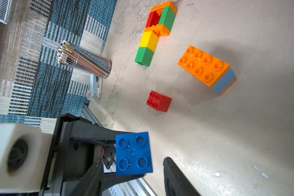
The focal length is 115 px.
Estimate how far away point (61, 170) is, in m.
0.12
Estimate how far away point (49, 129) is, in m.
0.62
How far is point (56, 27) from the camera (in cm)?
52.0
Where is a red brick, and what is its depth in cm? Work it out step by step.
Pixel: (159, 101)
Endpoints: (148, 98), (169, 106)
Span in pixels = sqrt((169 - 148)^2 + (106 - 98)^2) = 22 px
True span ≈ 4.8 cm
Distance = focal length * true span / span in pixels = 115 * 4.8 / 22 = 25.1 cm
